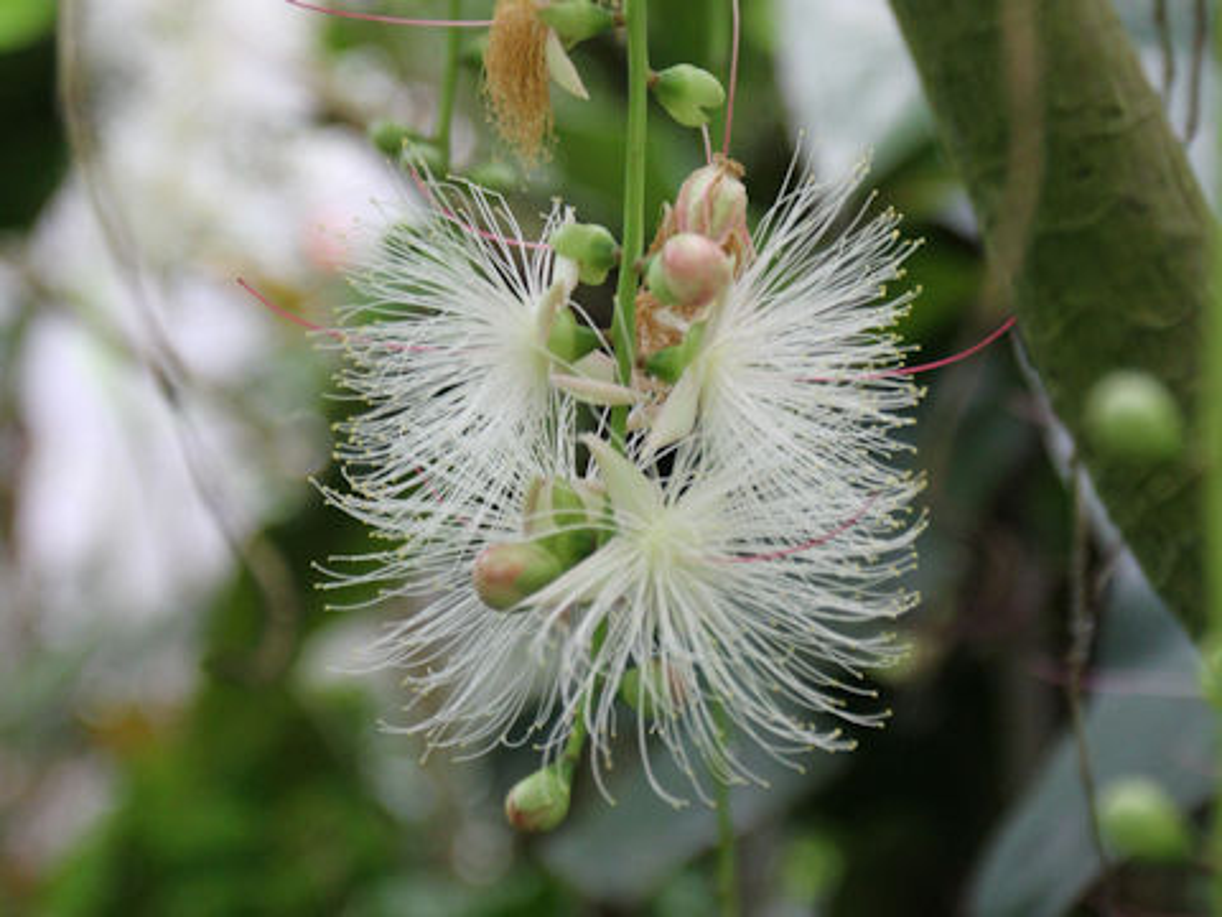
[request] How far does the camera sit from the pink flower bud at (688, 271) in centimetres? Roughly is fine. Leave out the unit.
[reply] 27
[request] How far does the camera sit from the white flower at (451, 383) in centimetres? Roughly is fine. Leave out the unit.
[reply] 32
[request] How far does the camera sit from the drooping inflorescence at (653, 508) in centimetres? Roughly is fine. Leave out the unit.
[reply] 29
[request] How far does the camera sit from pixel (1103, 268) in centimetres? Roughly is fine. Leave out the unit.
[reply] 33
[request] How far does the camera sit from pixel (1060, 314) in centimetres? Roughly is fine. Leave out the unit.
[reply] 33
[request] How far does the camera sit from pixel (688, 505) in centimetres? Roughly is fine. Leave out the unit.
[reply] 29
[request] is the camera less than 20 centimetres away from pixel (737, 566)
True or false?
[reply] False
